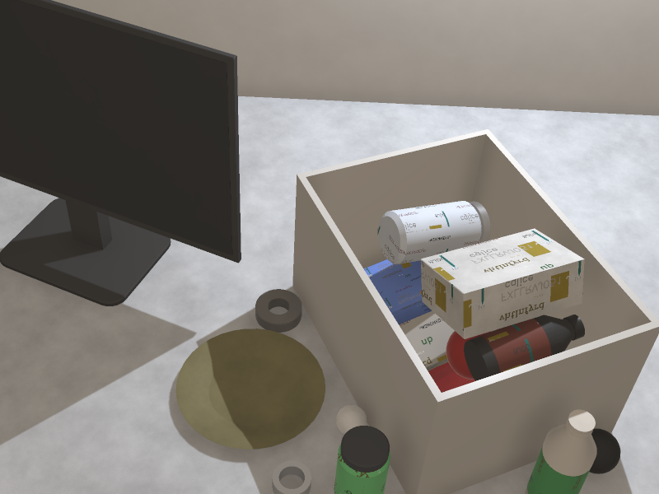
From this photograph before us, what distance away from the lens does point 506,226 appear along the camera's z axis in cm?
131.8

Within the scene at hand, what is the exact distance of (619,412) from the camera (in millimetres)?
1180

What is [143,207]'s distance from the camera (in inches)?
49.90

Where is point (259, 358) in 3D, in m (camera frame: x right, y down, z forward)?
(-0.097, 0.156, 1.266)

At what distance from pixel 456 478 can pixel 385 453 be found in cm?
12.1

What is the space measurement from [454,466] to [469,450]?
3.0cm

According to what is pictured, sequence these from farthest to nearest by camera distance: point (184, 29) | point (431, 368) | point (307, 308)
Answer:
1. point (184, 29)
2. point (307, 308)
3. point (431, 368)

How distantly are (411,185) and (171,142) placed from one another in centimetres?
36.0

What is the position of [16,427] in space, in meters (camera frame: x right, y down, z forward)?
(-0.405, 0.233, 1.169)

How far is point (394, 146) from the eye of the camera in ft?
5.355

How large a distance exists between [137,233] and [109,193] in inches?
5.98

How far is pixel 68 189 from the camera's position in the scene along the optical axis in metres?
1.314

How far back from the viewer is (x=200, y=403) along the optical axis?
1200 millimetres

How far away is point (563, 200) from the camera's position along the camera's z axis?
1.550 m

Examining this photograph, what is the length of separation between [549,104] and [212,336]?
82.9 centimetres

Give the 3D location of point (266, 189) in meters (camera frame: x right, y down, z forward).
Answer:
(-0.106, -0.097, 1.528)

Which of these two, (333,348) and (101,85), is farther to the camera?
(333,348)

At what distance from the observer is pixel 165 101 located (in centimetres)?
111.7

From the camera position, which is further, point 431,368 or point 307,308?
point 307,308

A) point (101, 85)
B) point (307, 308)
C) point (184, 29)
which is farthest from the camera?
point (184, 29)

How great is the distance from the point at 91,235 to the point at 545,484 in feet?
2.473

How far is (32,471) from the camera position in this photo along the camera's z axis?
112.6 cm
